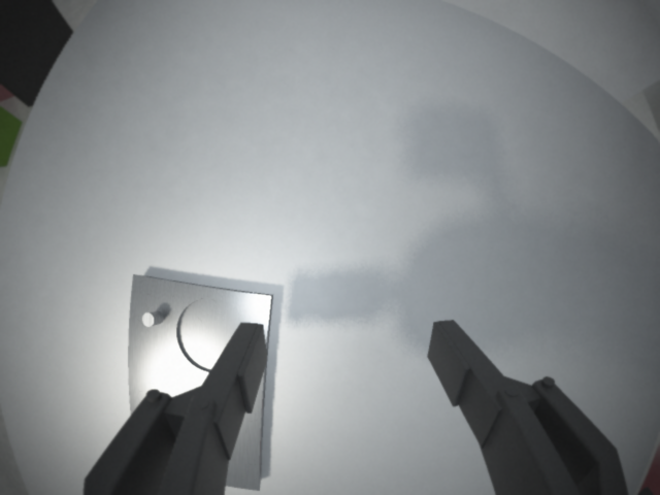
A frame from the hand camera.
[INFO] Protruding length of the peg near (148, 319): 12 mm
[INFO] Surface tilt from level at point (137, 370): 0°
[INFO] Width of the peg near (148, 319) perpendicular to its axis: 7 mm
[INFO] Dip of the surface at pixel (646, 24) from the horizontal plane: 90°
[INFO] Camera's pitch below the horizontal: 79°
